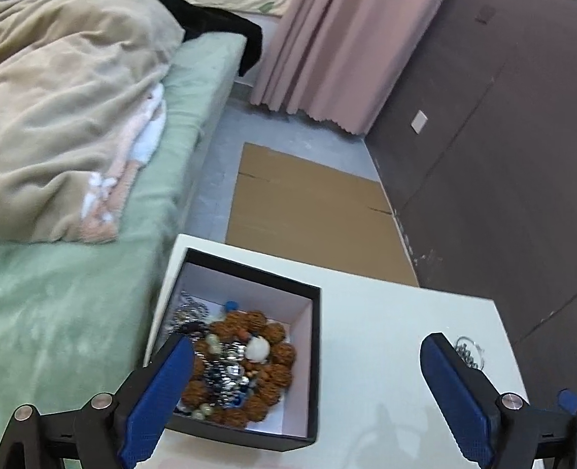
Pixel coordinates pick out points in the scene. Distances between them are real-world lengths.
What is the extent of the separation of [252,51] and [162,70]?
779mm

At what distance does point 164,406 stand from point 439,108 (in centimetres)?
138.9

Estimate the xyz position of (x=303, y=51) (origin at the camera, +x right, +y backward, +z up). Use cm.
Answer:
(6.2, -132.0, 88.2)

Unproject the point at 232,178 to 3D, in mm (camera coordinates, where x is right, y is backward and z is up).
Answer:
(-205, -1123, 206)

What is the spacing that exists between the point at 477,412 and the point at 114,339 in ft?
0.787

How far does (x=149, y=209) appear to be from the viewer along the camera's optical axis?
0.317 m

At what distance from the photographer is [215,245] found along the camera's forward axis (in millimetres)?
302

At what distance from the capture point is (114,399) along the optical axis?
66mm

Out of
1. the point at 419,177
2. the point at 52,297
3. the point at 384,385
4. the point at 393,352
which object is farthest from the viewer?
the point at 419,177

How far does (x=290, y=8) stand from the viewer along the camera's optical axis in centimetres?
115.2

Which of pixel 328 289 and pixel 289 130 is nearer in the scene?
pixel 328 289

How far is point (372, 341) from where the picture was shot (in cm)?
28.6

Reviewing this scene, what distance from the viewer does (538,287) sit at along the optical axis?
0.591m

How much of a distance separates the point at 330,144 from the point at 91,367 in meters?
1.572

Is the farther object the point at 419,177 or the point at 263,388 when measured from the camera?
the point at 419,177

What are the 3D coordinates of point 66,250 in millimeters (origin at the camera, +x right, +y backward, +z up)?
(-204, -234, -12)

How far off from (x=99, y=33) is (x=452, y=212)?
1.100m

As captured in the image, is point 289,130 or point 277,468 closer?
point 277,468

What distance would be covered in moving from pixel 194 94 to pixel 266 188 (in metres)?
0.620

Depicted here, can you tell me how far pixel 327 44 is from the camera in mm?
1321

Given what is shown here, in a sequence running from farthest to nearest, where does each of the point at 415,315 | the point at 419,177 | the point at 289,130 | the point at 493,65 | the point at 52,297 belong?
1. the point at 289,130
2. the point at 419,177
3. the point at 493,65
4. the point at 415,315
5. the point at 52,297

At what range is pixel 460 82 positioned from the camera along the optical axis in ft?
3.346
